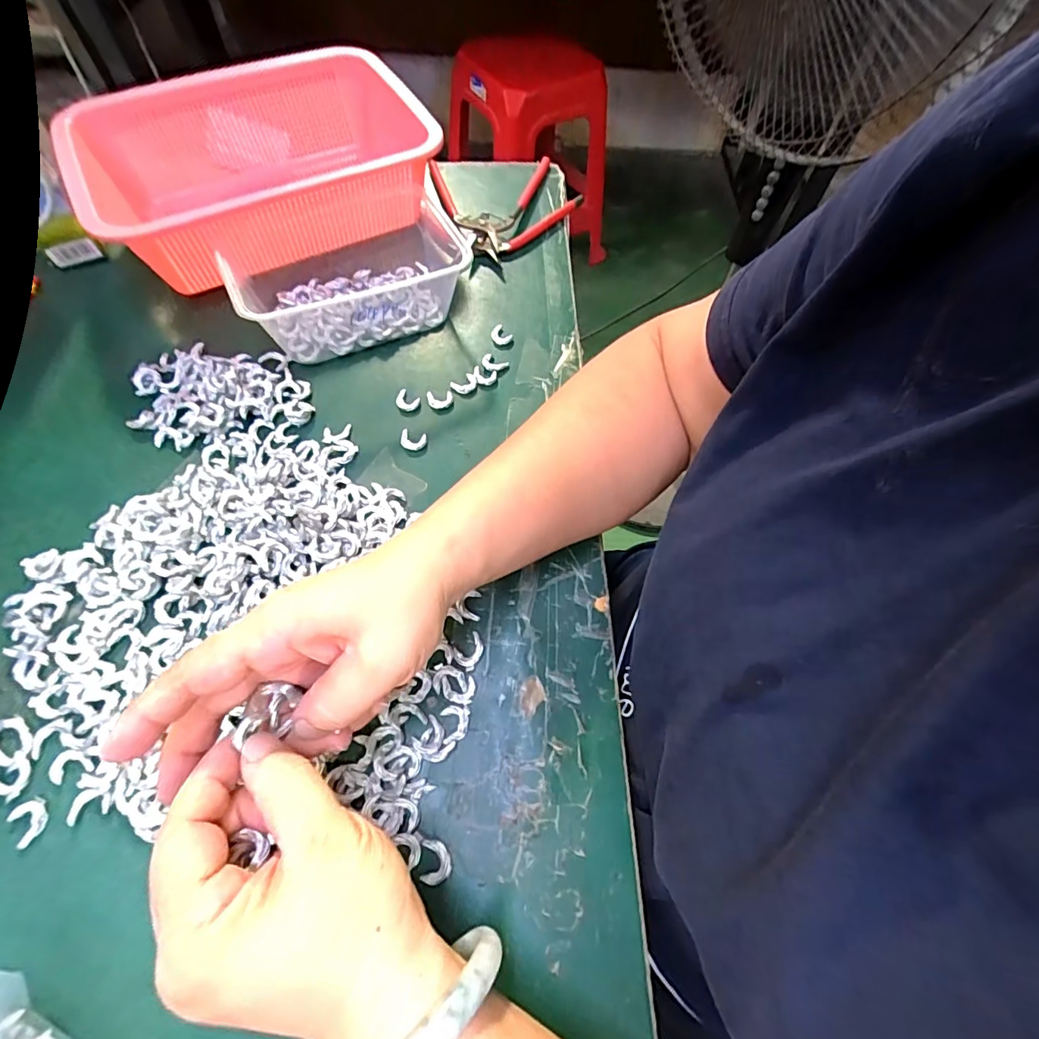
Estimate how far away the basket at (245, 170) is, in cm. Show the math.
Edge pixels: (74, 214), (437, 123)
Real size ≈ 31.0 cm
Size in the image = √((437 - 74)² + (214 - 123)²) = 374 px
Focal length ≈ 500 px
Depth = focal length · real size / size in the image = 500 · 31.0 / 374 = 41.4 cm
